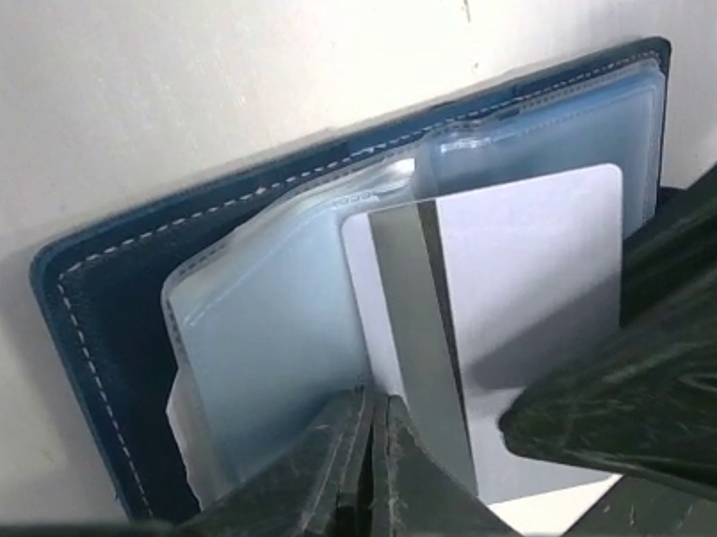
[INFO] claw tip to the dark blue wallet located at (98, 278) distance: 6.4 cm
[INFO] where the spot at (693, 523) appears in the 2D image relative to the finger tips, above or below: below
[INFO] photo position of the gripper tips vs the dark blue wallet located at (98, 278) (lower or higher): lower
